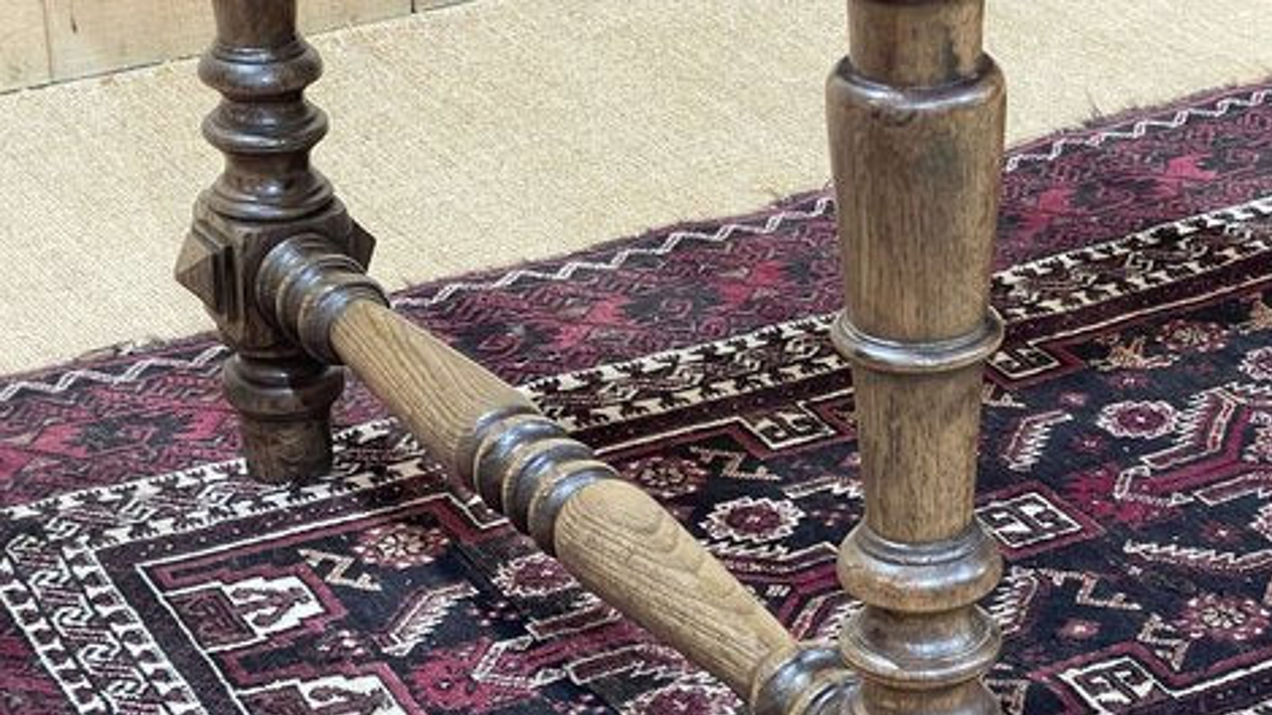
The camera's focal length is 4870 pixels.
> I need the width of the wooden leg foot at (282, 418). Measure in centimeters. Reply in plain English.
The physical width of the wooden leg foot at (282, 418) comes out to 6.0 centimeters.
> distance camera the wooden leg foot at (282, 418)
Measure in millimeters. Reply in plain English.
The distance from the camera to the wooden leg foot at (282, 418) is 2830 millimeters.
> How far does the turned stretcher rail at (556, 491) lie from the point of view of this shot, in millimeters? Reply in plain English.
The turned stretcher rail at (556, 491) sits 2531 millimeters from the camera.
